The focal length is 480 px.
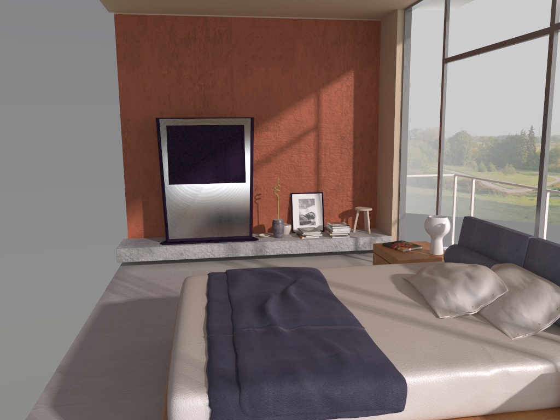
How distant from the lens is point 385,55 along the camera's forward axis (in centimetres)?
646

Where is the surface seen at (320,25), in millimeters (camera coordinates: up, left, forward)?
(2466, -537, 6479)

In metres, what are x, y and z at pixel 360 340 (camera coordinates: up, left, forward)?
(-0.69, -0.42, 2.55)

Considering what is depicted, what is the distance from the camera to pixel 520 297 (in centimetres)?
279

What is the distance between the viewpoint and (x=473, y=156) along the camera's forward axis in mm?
21677

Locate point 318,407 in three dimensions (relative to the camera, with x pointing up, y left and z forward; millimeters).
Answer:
(-867, -167, 2127)

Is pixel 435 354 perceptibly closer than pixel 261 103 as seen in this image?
Yes

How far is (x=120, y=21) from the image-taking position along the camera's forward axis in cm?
609

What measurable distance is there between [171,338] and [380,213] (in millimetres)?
3836

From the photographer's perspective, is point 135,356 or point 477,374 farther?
point 135,356

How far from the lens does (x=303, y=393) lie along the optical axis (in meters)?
2.11

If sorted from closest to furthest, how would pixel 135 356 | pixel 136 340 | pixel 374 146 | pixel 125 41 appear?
1. pixel 135 356
2. pixel 136 340
3. pixel 125 41
4. pixel 374 146

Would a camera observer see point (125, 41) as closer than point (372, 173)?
Yes

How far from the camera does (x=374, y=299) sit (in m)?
3.20

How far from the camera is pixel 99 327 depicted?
4231 millimetres

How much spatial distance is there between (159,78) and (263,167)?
5.81ft

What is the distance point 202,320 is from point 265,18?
470 centimetres

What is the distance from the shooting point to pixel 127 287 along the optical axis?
5.33 metres

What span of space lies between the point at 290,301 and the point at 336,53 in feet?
14.7

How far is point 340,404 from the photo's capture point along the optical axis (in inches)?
84.1

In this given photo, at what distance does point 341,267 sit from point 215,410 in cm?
209

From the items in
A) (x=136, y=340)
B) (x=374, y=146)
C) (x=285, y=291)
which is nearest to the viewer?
(x=285, y=291)

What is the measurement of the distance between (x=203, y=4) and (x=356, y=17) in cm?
205
